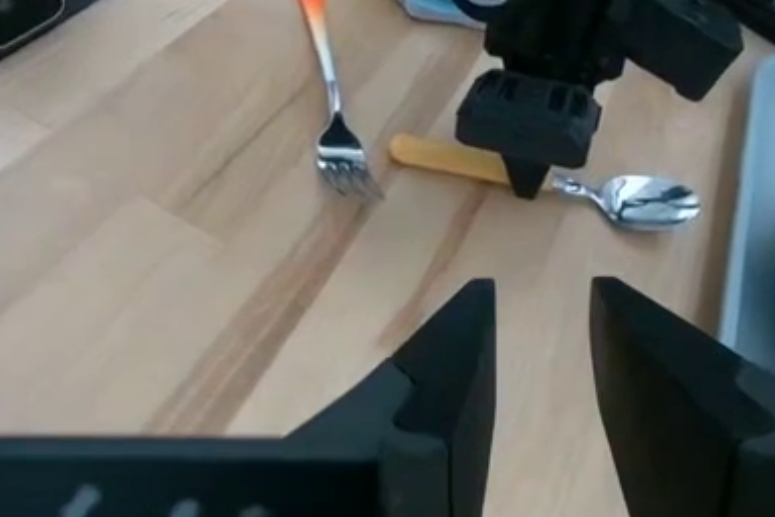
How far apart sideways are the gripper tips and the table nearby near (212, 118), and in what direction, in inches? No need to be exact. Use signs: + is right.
-5
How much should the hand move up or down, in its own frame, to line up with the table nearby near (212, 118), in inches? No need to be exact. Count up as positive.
-1
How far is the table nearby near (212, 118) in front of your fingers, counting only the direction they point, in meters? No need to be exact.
0.22
